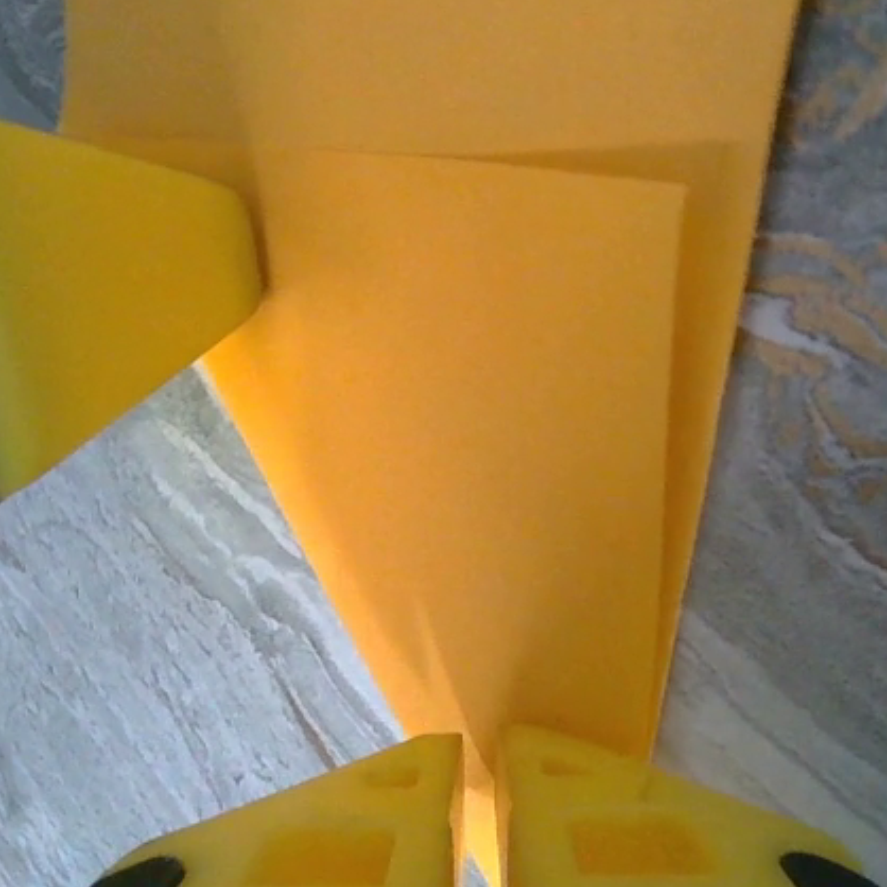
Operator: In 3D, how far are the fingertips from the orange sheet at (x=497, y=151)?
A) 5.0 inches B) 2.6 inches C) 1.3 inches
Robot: B
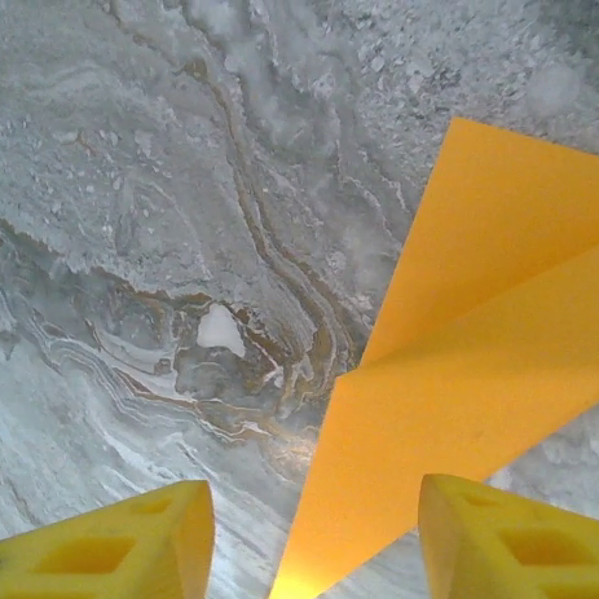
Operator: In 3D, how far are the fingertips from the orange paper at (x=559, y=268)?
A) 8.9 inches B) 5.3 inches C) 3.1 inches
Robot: C
